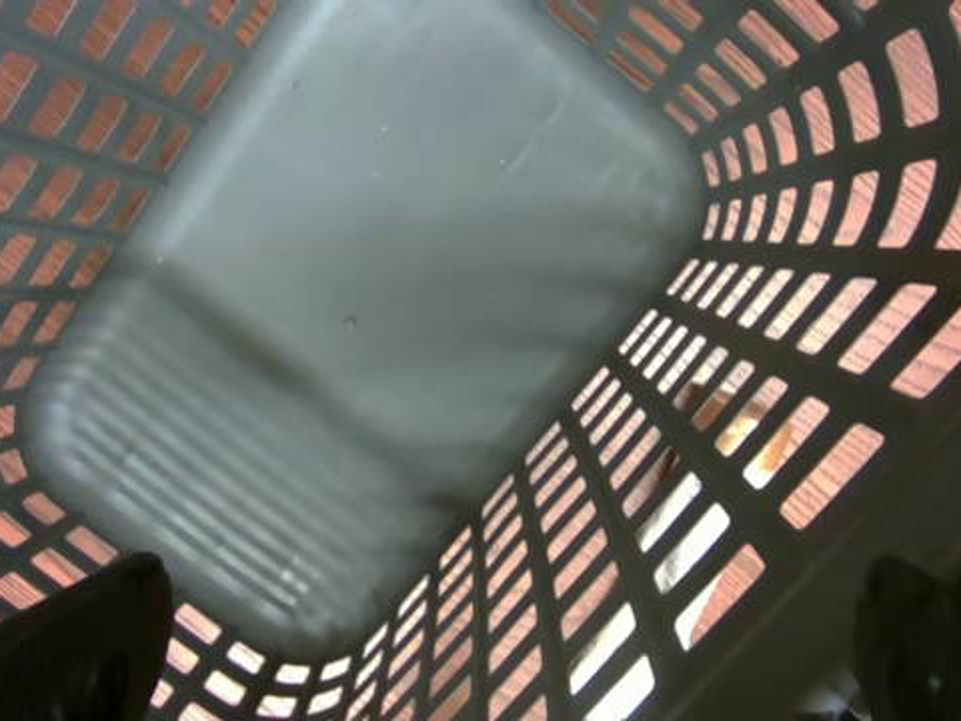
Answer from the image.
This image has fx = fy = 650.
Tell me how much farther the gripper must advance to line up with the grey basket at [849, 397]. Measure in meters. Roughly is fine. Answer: 0.06 m
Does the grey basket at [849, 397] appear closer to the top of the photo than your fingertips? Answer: Yes
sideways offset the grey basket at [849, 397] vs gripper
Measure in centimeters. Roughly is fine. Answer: Right by 8 cm
